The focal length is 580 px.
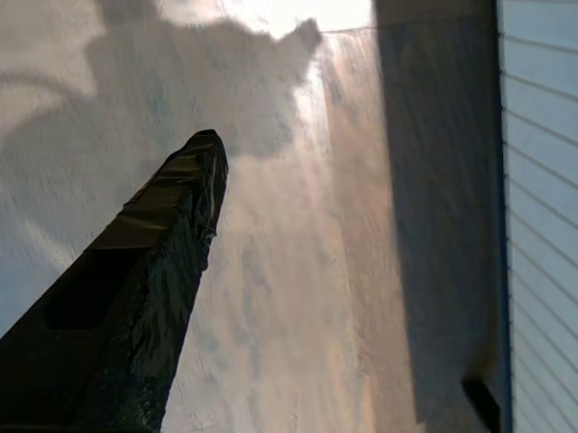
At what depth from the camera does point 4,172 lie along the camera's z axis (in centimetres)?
44.2

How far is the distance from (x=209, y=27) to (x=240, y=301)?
214 mm

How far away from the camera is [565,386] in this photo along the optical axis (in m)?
0.305

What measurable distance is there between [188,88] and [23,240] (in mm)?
161

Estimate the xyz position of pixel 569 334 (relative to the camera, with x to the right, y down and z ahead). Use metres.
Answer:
(0.149, 0.063, 0.291)

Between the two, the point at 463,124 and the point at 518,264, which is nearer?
the point at 518,264

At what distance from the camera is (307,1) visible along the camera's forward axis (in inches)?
16.49

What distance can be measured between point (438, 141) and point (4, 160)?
31.7 cm

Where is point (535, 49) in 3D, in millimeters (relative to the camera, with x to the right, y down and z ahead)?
(121, -82, 266)

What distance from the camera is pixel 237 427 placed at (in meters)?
0.526

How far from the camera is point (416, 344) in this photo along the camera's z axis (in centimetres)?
51.8

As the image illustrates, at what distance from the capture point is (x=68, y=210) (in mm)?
455

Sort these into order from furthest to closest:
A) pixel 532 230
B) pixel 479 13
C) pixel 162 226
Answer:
1. pixel 479 13
2. pixel 532 230
3. pixel 162 226

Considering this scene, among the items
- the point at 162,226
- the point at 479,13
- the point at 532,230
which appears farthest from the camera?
the point at 479,13

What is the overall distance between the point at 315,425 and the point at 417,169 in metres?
0.250

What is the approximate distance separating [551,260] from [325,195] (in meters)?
0.208

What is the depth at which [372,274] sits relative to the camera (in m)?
0.491

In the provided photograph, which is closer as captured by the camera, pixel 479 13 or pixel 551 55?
pixel 551 55

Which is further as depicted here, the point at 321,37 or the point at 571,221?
the point at 321,37

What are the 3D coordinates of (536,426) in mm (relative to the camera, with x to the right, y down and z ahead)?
(160, 137, 360)

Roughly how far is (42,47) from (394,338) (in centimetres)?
35.4

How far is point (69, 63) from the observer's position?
42.5cm

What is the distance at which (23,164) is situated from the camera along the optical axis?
1.451 ft
